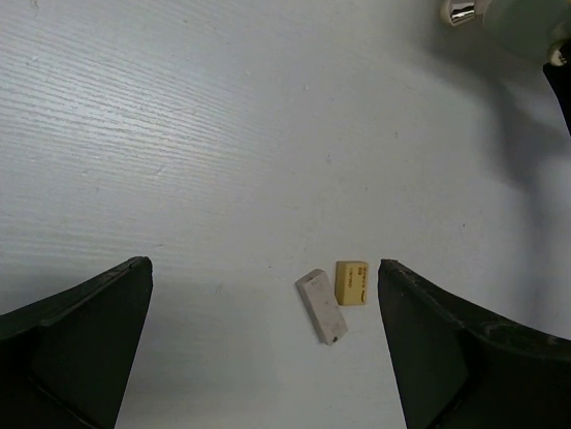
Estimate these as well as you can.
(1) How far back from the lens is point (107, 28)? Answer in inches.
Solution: It's about 8.9 inches away.
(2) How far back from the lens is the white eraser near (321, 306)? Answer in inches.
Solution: It's about 11.5 inches away.
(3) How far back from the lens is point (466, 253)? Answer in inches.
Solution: It's about 14.9 inches away.
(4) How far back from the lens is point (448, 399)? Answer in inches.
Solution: It's about 3.4 inches away.
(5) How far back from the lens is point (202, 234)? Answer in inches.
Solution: It's about 10.1 inches away.
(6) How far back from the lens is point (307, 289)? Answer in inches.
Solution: It's about 11.2 inches away.
